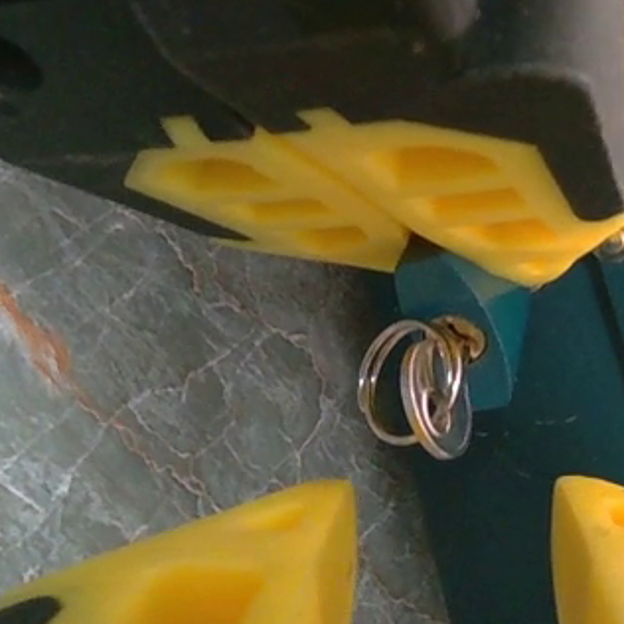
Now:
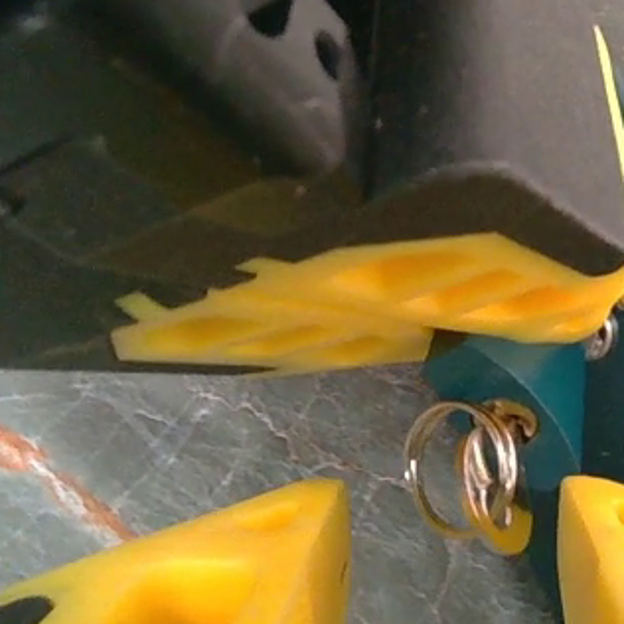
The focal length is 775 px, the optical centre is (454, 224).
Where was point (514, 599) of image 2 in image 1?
[370, 462]
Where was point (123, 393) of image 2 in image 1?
[40, 188]
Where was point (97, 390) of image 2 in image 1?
[16, 178]
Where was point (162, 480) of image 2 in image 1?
[66, 279]
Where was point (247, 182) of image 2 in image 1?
moved
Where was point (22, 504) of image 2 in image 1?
out of view
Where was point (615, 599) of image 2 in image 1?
on the gripper
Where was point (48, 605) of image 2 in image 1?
on the gripper
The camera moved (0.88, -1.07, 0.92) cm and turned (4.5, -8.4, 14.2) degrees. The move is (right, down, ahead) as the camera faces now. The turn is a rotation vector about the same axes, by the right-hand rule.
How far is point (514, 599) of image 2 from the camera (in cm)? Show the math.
In image 1: (370, 462)
Lens distortion: small
Corrected for the turn = (370, 462) rotated by (-4.5, 8.4, -14.2) degrees = (552, 530)
Shift in y = 530 - 599 = -69 px
Pixels from centre = 530 - 224 = 306 px
Depth = (focal length * move down - pixels from centre * move ahead) / shift = (775 * (-1.07) - 306 * 0.92) / (-69) = (-829.25 - 281.52) / (-69) = -1110.77 / (-69) = 16.1 cm
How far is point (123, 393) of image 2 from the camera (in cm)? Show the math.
In image 1: (40, 188)
Lens distortion: small
Corrected for the turn = (40, 188) rotated by (-4.5, 8.4, -14.2) degrees = (185, 332)
Shift in x = 185 - 123 = 62 px
Pixels from centre = 185 - 454 = -269 px
Depth = (focal length * move right - pixels from centre * move ahead) / shift = (775 * 0.88 - (-269) * 0.92) / 62 = (682 - (-247.48)) / 62 = 929.48 / 62 = 15.0 cm
